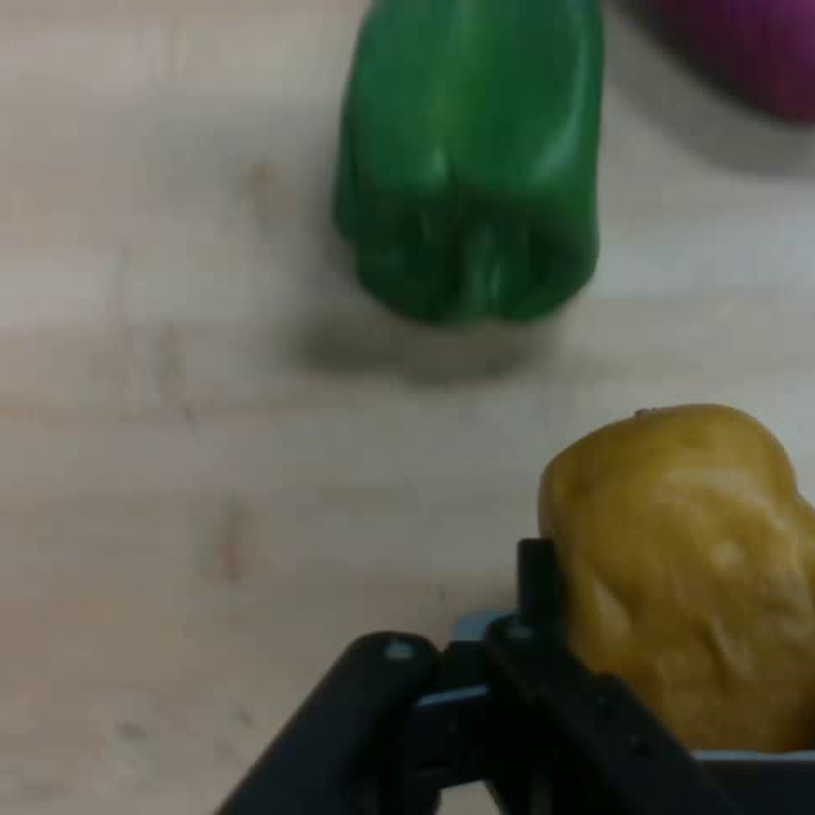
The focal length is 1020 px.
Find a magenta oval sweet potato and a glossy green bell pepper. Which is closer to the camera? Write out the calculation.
Magenta oval sweet potato: at (785, 50), depth ≈ 28.6 cm
Glossy green bell pepper: at (467, 162), depth ≈ 23.8 cm
Depths: 23.8 < 28.6
Closer to the camera: glossy green bell pepper
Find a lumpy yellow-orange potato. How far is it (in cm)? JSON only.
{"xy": [691, 569], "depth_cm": 15.1}
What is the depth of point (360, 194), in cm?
24.2
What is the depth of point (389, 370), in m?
0.29
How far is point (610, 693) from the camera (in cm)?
11.1
